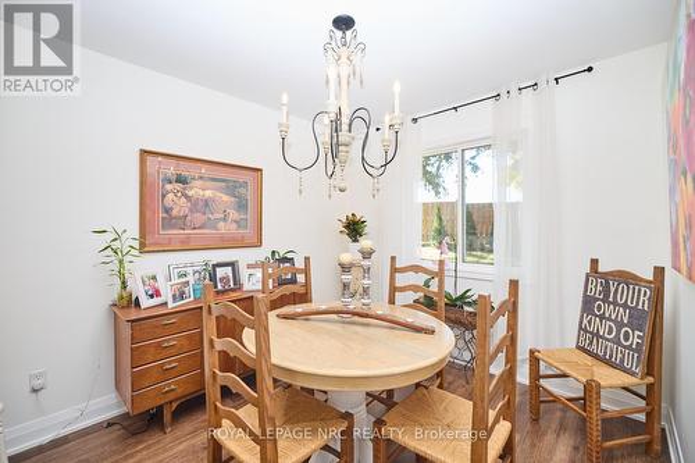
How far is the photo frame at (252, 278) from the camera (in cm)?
268.9
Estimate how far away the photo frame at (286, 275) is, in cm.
300.8
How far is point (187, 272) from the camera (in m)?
2.41
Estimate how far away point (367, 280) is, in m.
1.79
